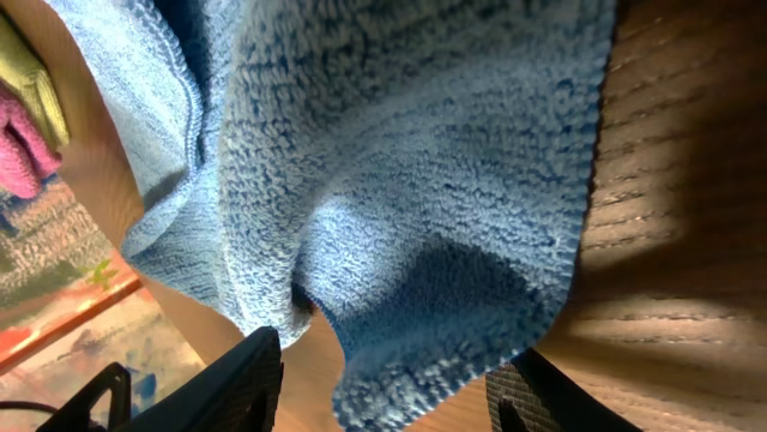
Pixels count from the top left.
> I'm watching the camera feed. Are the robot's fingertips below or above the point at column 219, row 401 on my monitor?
Above.
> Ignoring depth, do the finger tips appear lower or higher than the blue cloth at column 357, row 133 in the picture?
Lower.
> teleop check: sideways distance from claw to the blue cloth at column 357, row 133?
0.004 m left.
